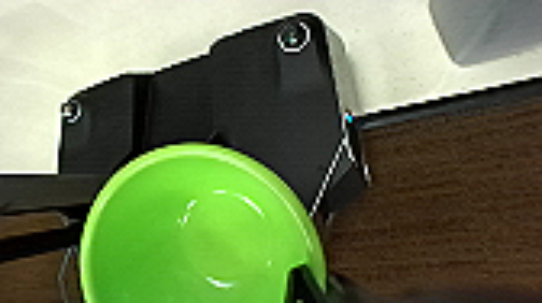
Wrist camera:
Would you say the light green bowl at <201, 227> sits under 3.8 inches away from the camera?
no
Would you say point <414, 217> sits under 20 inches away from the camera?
no
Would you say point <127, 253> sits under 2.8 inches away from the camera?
no
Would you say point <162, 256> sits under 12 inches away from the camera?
yes
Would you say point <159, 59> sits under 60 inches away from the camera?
yes
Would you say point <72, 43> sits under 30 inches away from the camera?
no
